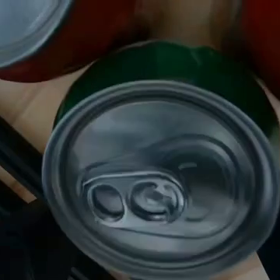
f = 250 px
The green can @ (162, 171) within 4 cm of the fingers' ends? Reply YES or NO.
NO
